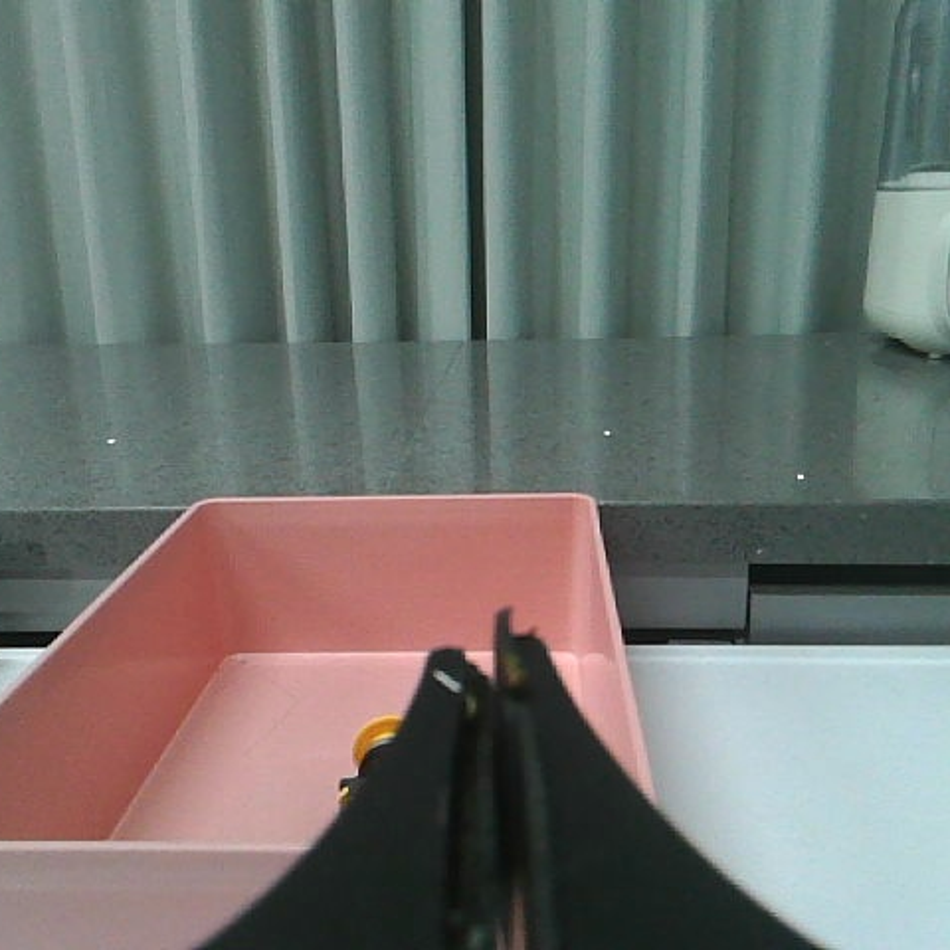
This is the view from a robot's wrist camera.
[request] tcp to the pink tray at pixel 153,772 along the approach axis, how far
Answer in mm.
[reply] About 303 mm
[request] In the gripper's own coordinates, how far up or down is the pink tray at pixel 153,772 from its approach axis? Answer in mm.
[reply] Down 250 mm
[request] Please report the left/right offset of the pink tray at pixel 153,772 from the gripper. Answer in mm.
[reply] Left 164 mm
